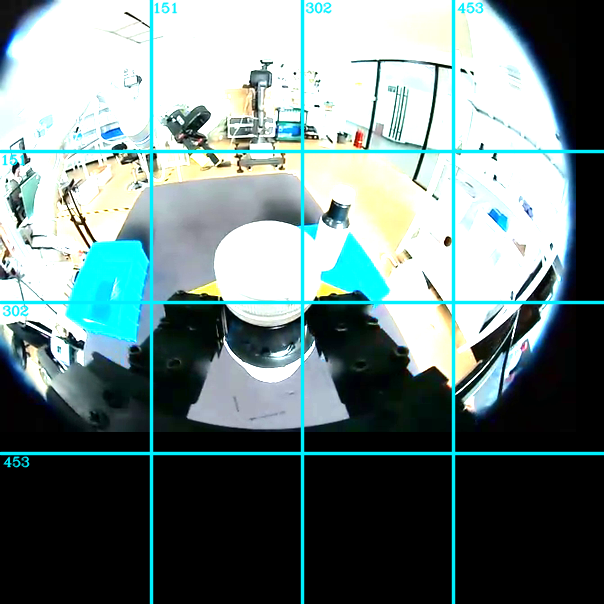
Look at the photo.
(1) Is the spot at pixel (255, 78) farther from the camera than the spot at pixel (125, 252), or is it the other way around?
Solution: spot at pixel (255, 78)
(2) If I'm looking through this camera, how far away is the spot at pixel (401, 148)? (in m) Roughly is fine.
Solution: 3.0
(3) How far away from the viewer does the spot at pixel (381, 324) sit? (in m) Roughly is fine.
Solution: 0.3
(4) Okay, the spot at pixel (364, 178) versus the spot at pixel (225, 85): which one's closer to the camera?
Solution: spot at pixel (364, 178)
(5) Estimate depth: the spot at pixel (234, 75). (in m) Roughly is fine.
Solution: 3.2
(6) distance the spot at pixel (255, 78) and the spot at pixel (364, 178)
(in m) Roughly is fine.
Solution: 2.1
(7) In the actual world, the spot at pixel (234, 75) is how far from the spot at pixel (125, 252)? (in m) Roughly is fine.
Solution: 4.2
